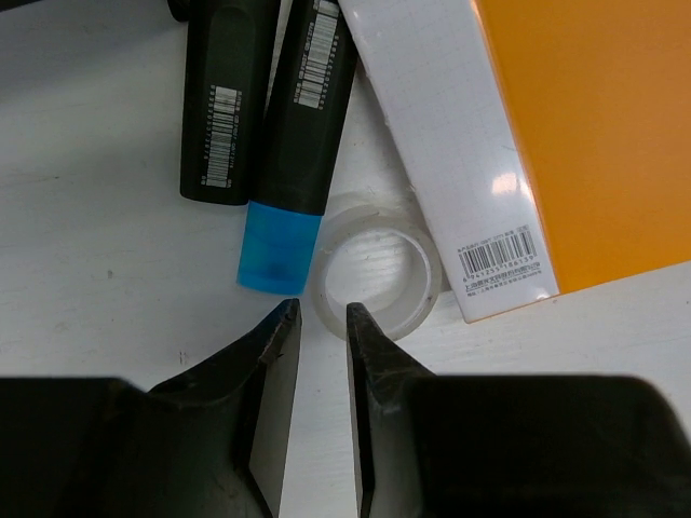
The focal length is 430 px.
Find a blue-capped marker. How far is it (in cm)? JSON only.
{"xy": [297, 141], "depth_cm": 14.0}
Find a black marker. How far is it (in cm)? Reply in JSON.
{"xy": [225, 97], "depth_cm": 13.4}
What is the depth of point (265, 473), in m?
0.08
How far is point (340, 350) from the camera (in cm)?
18.4
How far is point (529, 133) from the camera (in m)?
0.13
